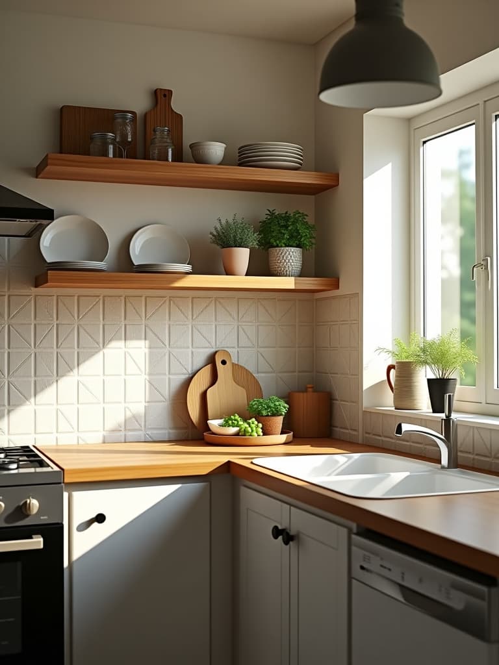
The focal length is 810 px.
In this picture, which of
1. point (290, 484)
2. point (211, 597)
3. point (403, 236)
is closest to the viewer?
point (290, 484)

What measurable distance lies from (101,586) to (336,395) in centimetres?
129

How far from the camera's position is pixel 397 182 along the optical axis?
3285mm

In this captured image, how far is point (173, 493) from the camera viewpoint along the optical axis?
2732 millimetres

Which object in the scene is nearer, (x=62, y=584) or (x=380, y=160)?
(x=62, y=584)

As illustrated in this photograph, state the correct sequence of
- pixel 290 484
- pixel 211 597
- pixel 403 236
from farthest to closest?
pixel 403 236
pixel 211 597
pixel 290 484

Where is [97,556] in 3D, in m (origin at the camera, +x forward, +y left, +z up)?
(2.64, 0.50, -0.73)

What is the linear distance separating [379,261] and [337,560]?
145 cm

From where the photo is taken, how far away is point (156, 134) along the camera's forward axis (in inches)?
127

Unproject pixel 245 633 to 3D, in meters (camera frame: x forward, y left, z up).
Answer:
(2.71, 0.01, -1.01)

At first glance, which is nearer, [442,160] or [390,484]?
[390,484]

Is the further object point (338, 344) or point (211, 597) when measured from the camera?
point (338, 344)

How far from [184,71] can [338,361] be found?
138cm

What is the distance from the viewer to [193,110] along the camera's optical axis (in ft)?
11.1

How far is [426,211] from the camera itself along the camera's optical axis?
10.6ft

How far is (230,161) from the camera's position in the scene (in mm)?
3443

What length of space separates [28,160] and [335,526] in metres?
1.91

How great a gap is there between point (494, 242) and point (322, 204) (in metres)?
0.95

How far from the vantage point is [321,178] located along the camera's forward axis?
3.34 metres

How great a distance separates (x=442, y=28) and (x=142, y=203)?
1.34 metres

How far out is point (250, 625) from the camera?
8.73 ft

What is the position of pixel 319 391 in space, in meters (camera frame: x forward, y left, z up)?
(3.52, -0.30, -0.26)

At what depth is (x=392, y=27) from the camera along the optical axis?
1.64 m
